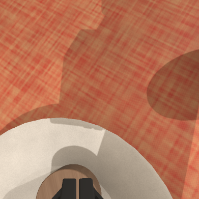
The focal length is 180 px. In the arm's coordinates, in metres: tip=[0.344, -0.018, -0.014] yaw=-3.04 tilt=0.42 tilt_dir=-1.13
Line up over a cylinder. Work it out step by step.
Cylinder: at (56, 181)
Spot straight below the gripper: (88, 167)
Offset right in the image ≈ -0.019 m
Offset up in the image ≈ -0.005 m
Image right, in the arm's axes = (cos(yaw), sin(yaw)) = (cos(-3.04), sin(-3.04)) = (-0.995, -0.101)
Image up, in the arm's axes = (-sin(yaw), cos(yaw)) = (0.101, -0.995)
Move = offset right * image right + offset up * image up = -0.019 * (-0.995, -0.101) + (-0.005) * (0.101, -0.995) = (0.018, 0.007) m
New position = tip + move = (0.344, -0.018) + (0.018, 0.007) = (0.362, -0.011) m
Distance to move = sqrt(0.018^2 + 0.007^2) = 0.019 m
Already lined up (within 0.02 m)? 0.019 < 0.02, so yes
